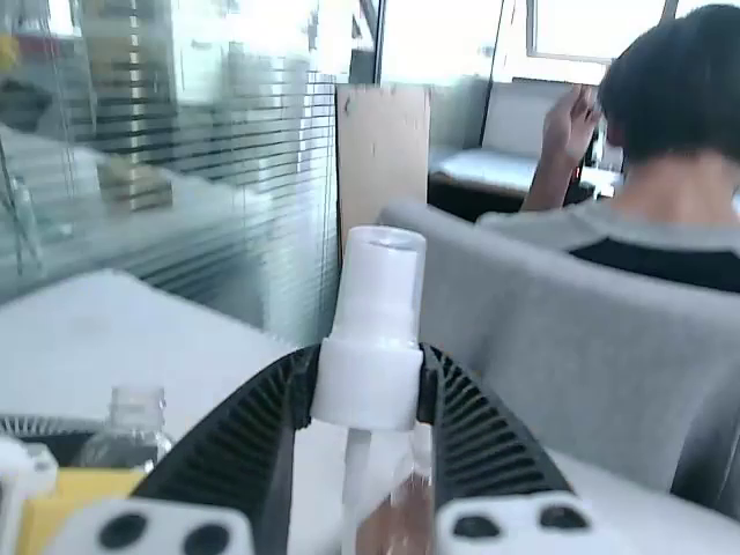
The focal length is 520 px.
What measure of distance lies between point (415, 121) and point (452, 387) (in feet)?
3.569

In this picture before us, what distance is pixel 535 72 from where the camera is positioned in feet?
6.001

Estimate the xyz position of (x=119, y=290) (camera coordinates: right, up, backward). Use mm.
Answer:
(-344, -17, -687)

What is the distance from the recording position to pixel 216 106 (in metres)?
0.870

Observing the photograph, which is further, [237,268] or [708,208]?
[237,268]

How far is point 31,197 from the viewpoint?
0.663 metres

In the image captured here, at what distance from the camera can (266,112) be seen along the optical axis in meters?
0.964

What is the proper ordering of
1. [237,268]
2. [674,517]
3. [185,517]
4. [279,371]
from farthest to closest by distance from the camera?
[237,268], [674,517], [279,371], [185,517]

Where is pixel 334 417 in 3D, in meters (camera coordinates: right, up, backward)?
(-0.011, -0.033, -0.123)

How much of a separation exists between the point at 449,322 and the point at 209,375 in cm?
26.1

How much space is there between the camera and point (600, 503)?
472 millimetres

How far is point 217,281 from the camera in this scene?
0.973m

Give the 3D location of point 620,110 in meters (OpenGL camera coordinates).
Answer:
(0.244, 0.171, -0.535)

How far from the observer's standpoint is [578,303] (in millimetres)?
483

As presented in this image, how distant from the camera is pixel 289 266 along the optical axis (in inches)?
44.43

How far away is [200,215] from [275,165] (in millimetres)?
195

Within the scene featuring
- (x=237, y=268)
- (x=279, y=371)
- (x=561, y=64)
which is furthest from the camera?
(x=561, y=64)

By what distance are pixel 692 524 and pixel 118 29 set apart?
34.02 inches

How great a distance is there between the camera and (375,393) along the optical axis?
0.122 m

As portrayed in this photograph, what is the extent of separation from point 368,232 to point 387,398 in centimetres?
4.2

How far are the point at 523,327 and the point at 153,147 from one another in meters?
0.612

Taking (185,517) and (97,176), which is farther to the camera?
(97,176)

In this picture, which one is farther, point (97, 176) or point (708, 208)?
point (97, 176)
